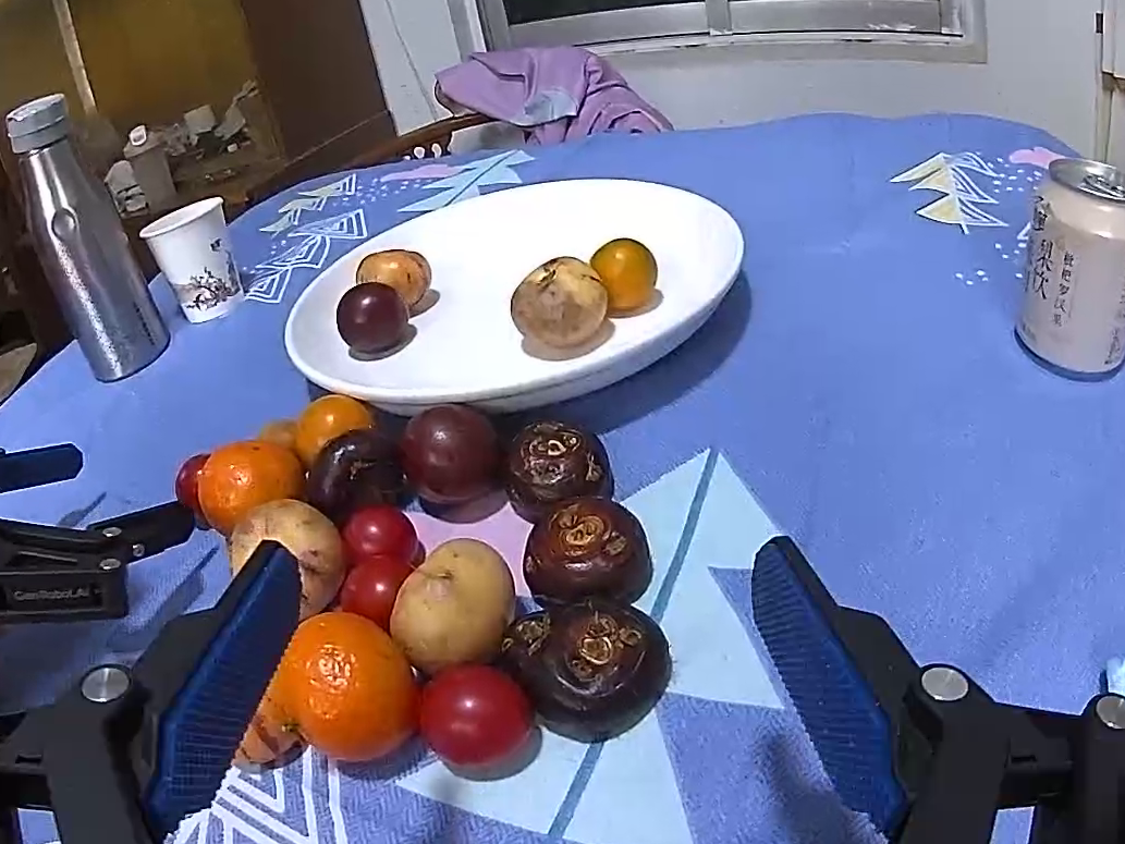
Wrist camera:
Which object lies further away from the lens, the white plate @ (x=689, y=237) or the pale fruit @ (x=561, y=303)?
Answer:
the white plate
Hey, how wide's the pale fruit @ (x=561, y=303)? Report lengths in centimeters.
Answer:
4.4 centimeters
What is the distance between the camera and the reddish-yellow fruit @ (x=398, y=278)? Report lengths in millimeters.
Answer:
387 millimeters
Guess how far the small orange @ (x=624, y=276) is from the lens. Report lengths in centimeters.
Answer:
33.3 centimeters
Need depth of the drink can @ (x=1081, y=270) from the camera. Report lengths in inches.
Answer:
8.5 inches
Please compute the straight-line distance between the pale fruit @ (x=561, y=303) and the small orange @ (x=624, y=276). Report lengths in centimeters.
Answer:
4.4 centimeters
